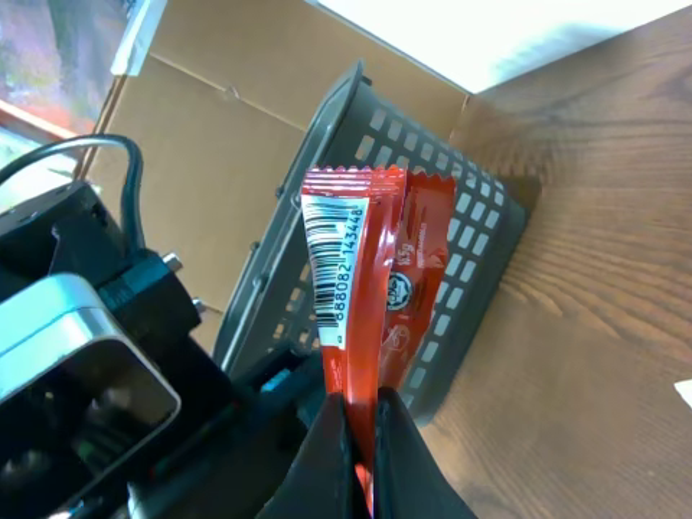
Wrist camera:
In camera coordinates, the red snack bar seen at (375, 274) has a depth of 84 mm.
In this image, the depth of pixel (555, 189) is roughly 560 mm.
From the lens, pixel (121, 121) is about 893 mm away.
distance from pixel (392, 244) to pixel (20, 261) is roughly 140 mm
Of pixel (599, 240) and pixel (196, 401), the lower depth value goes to pixel (196, 401).
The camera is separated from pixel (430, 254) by 91 mm.
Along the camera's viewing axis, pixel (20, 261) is 160 mm out.
